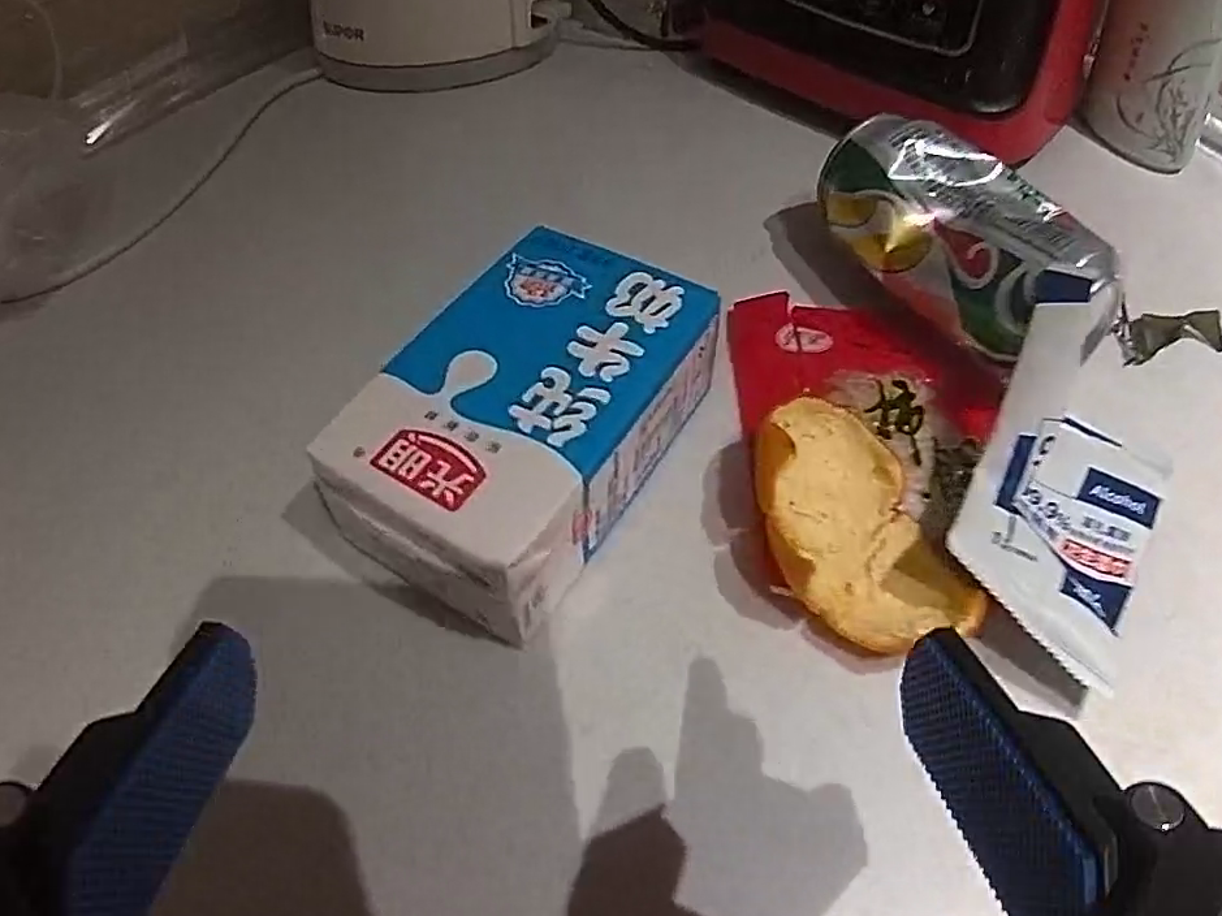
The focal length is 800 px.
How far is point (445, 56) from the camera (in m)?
0.391
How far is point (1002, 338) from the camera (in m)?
0.226
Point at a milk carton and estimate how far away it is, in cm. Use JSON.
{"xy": [521, 430], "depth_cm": 19.1}
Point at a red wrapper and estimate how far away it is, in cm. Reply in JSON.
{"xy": [801, 358], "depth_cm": 25.7}
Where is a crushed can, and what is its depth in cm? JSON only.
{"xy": [963, 241], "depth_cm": 23.8}
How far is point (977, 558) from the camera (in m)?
0.187
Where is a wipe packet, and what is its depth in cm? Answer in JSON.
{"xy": [1067, 521], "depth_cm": 21.7}
